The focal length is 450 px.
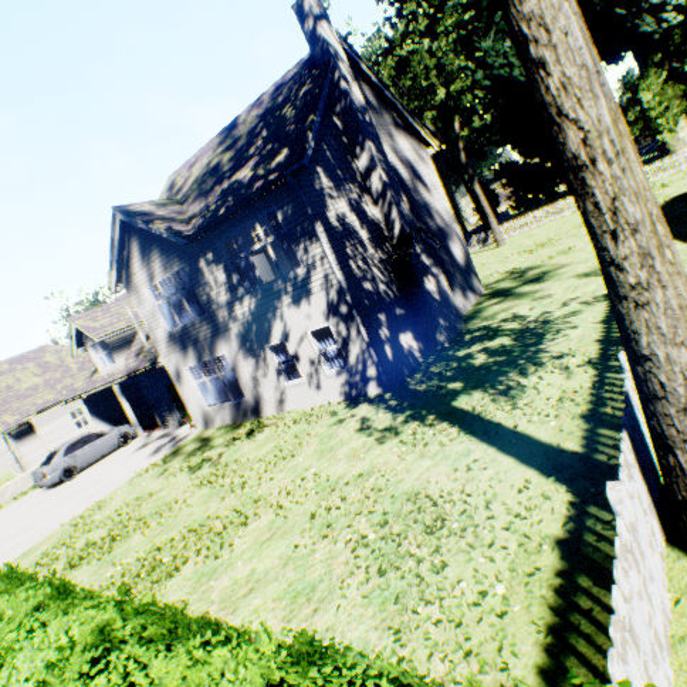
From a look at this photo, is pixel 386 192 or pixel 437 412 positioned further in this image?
pixel 386 192

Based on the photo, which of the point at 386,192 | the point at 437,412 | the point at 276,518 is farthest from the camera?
the point at 386,192

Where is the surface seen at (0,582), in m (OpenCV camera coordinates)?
(-5.50, 3.82, 7.22)

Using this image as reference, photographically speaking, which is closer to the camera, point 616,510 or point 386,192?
point 616,510

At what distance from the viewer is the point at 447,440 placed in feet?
29.8

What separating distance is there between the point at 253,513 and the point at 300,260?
7168mm

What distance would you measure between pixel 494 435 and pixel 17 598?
7767 millimetres

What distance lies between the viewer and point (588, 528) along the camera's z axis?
18.1 feet

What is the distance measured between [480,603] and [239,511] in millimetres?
6279

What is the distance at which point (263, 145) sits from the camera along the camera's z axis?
14532 mm

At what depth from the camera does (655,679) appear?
3407mm

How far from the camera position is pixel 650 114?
32333 millimetres

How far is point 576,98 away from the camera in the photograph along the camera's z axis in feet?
12.2

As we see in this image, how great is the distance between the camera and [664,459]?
173 inches

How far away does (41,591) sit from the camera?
6184 millimetres

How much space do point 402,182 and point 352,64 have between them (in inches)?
181

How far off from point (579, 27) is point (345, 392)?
11735 mm

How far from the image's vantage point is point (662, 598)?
4.15m

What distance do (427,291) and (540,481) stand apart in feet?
31.3

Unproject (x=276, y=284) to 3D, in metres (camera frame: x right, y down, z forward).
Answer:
(-2.17, -1.88, 14.30)

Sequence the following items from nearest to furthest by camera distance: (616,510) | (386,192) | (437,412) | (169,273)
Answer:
(616,510) < (437,412) < (386,192) < (169,273)

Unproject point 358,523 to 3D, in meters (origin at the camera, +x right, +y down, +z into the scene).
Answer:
(0.23, 2.97, 7.64)

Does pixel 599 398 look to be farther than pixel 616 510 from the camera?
Yes
